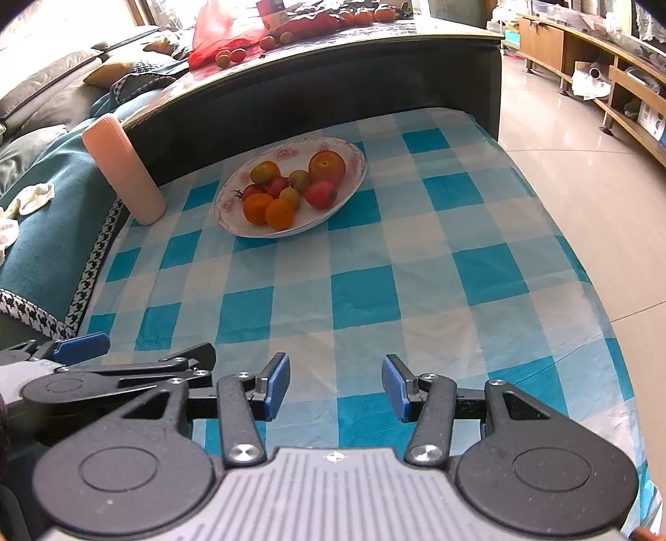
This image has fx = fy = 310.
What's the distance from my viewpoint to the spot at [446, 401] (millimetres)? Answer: 78 millimetres.
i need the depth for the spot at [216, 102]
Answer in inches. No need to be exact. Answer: 15 inches.
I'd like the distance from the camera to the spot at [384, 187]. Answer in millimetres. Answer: 337 millimetres.
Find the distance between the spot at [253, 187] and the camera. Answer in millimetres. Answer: 346 millimetres.
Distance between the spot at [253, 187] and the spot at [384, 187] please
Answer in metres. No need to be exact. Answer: 0.15 metres.
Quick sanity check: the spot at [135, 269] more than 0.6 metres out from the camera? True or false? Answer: False.
